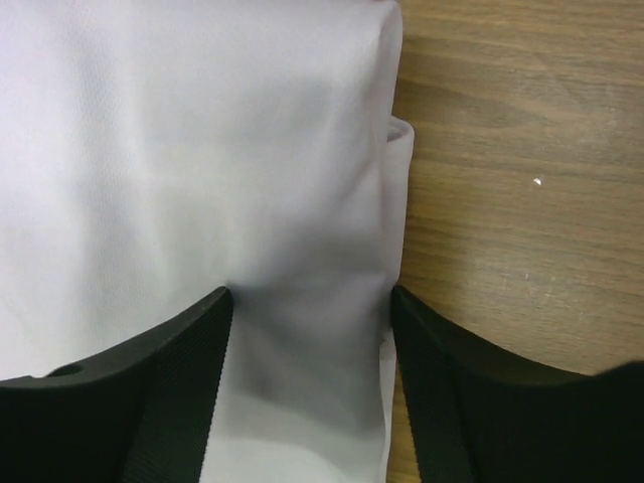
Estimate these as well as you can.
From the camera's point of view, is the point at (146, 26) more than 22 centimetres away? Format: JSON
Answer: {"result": false}
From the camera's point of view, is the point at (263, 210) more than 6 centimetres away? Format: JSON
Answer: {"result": true}
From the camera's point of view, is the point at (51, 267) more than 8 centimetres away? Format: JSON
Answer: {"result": true}
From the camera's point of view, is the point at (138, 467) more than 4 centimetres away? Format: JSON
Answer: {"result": true}
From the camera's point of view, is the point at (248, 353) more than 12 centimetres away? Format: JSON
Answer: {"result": true}
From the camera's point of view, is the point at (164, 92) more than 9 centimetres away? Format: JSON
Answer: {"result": true}
